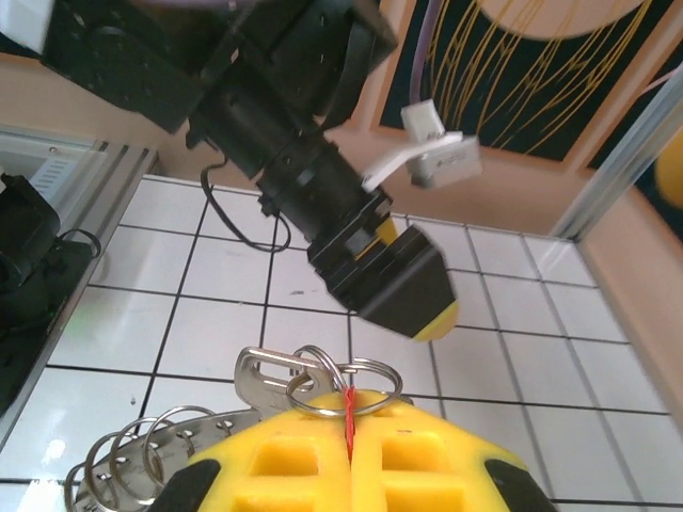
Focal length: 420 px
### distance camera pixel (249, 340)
460 mm

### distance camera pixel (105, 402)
385 mm

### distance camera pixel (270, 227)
587 mm

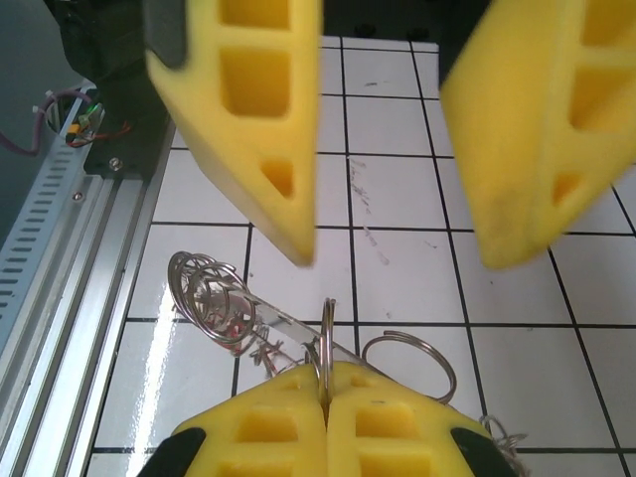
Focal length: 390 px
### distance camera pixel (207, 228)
386 mm

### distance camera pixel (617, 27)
64 mm

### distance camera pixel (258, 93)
67 mm

